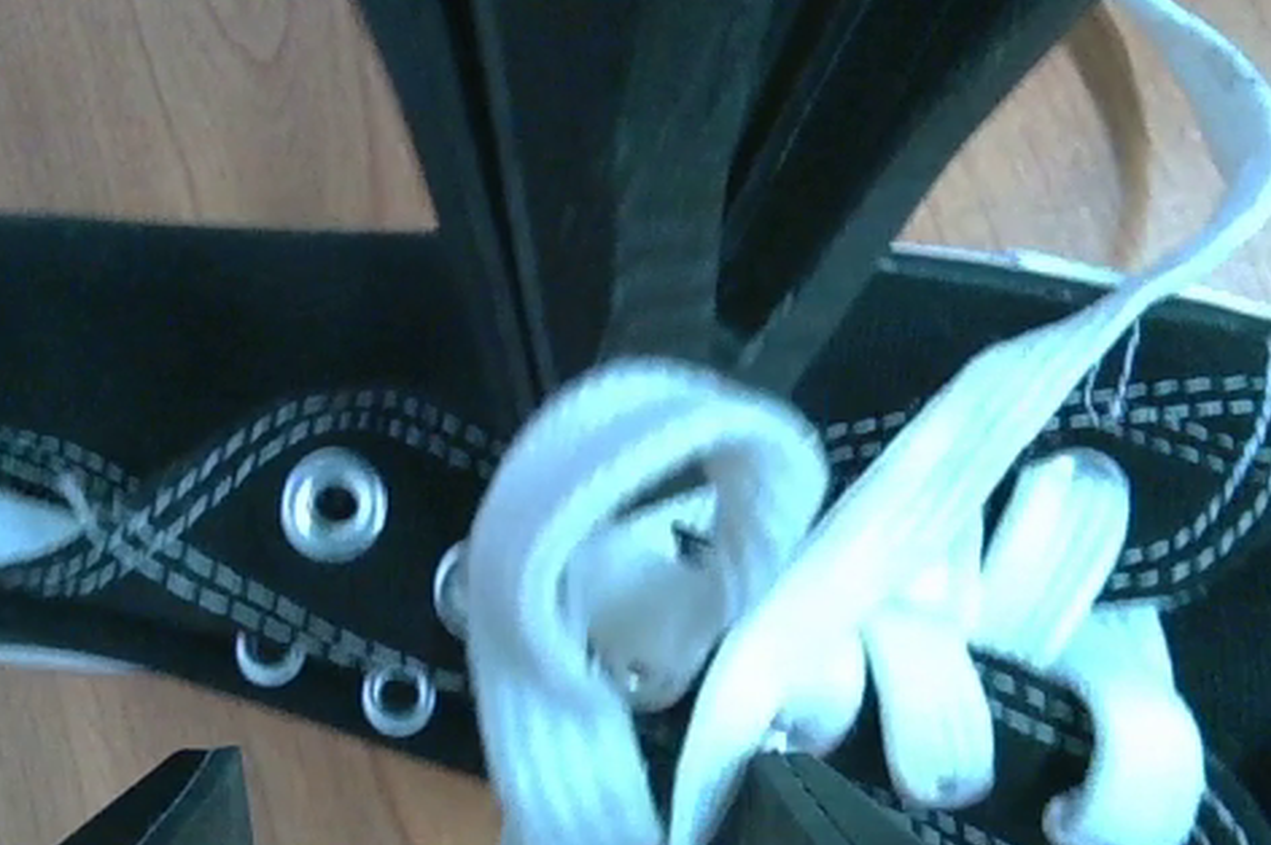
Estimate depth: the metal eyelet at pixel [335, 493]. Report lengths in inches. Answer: Approx. 4.2 in.
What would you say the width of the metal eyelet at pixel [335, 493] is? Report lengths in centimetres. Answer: Approx. 1.1 cm.
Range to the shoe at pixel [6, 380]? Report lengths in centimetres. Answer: Approx. 13.5 cm.
